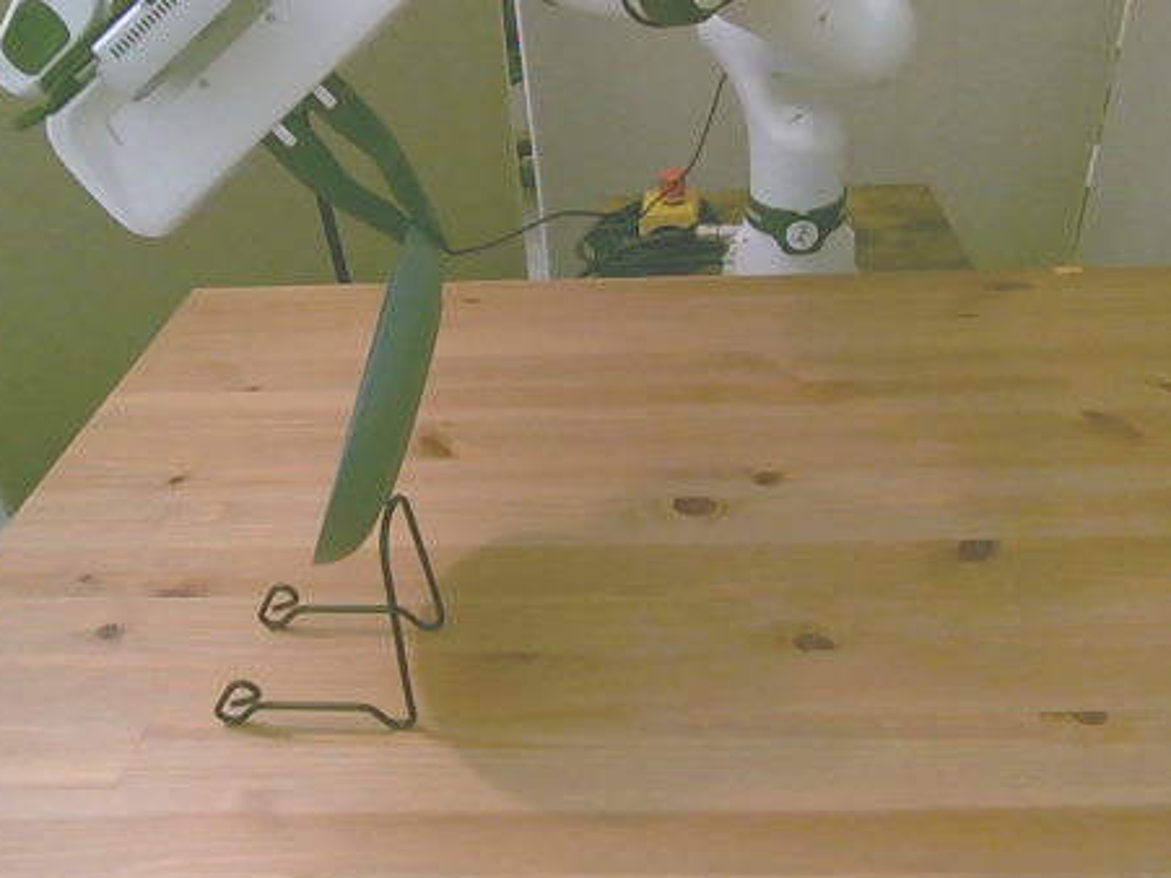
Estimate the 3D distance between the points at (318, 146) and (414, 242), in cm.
6.6
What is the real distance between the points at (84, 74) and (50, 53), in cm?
1.5
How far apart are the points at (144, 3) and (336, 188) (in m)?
0.115
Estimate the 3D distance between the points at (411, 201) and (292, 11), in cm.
10.3
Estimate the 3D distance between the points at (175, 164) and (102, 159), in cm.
3.3
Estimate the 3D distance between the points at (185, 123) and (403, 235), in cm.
11.3
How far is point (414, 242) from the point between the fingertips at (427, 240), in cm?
1.2
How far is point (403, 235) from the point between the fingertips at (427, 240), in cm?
1.6
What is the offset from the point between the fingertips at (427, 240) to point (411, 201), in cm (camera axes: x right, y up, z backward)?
-0.4, 1.8, 1.7
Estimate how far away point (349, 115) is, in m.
0.502
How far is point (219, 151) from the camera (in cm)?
49.2
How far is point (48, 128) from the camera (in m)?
0.472
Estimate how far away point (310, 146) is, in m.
0.504
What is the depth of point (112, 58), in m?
0.467
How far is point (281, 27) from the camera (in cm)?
48.1
